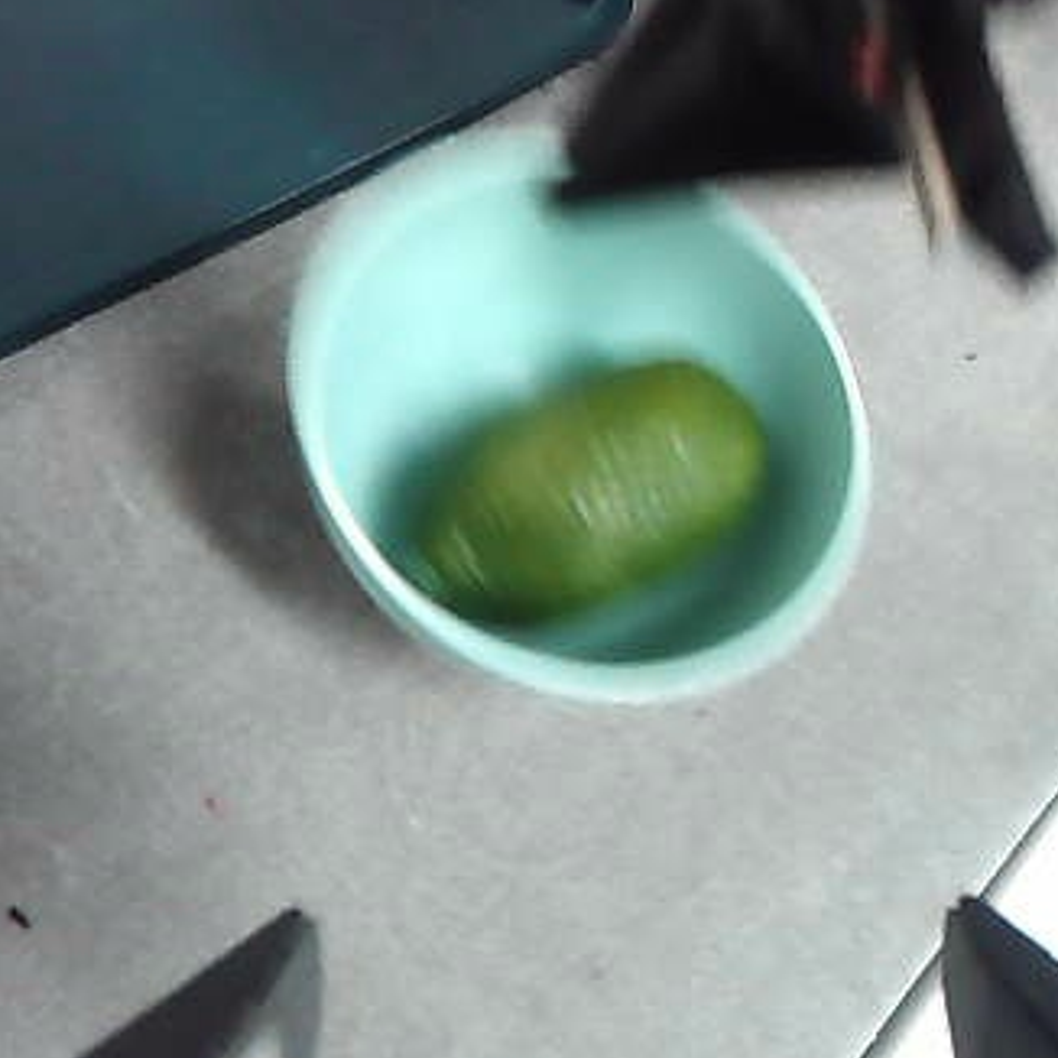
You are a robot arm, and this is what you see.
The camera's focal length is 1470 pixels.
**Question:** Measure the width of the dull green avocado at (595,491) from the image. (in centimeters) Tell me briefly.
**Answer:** Side to side, the width of the dull green avocado at (595,491) is about 5.1 cm.

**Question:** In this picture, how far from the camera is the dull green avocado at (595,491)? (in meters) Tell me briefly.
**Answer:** The distance from the camera to the dull green avocado at (595,491) is 0.339 m.

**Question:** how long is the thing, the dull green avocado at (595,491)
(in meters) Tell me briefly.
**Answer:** The span of the dull green avocado at (595,491) along its longest direction is 0.090 m.

